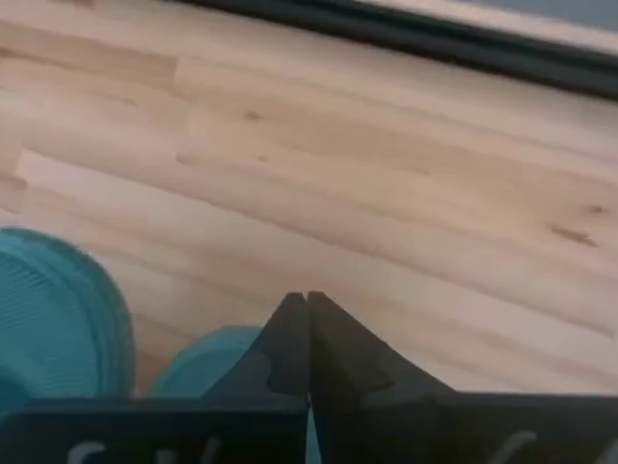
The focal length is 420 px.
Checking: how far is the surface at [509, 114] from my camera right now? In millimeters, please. 275 mm or so.
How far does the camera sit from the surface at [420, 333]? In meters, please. 0.278 m.
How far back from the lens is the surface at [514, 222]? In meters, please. I'd say 0.275 m.
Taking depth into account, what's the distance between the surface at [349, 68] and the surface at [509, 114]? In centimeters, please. About 10.5 cm, straight-line.
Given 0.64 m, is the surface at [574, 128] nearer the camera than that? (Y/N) Y
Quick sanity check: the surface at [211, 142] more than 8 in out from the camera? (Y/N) Y
